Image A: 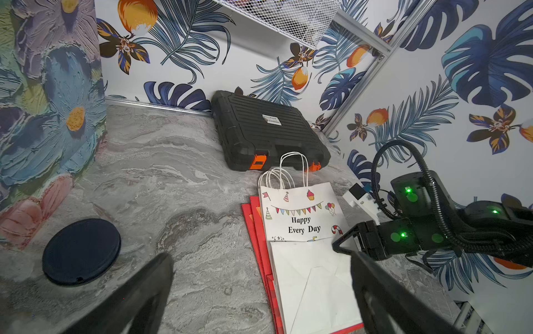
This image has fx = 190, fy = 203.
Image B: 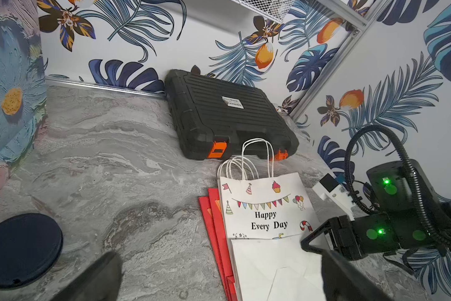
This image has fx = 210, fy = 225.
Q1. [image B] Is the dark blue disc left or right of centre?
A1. left

